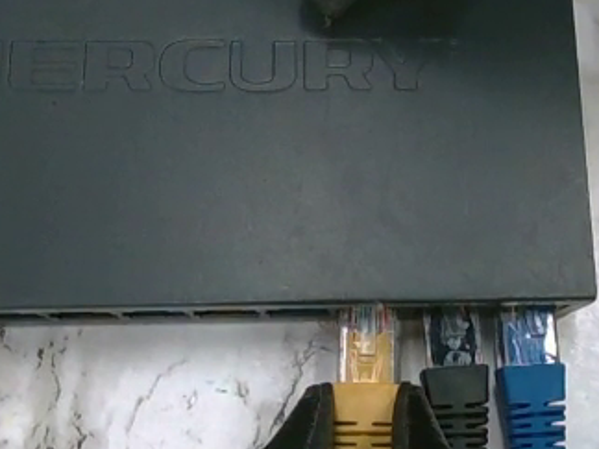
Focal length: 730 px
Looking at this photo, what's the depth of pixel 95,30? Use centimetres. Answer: Maybe 15.8 cm.
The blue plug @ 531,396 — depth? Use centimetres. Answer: Around 13.9 cm.
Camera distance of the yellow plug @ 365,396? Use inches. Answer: Close to 5.4 in.
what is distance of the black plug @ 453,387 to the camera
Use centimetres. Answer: 14.1 cm from the camera.
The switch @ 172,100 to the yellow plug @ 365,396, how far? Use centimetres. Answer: I get 6.9 cm.
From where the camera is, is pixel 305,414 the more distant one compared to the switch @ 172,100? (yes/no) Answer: No
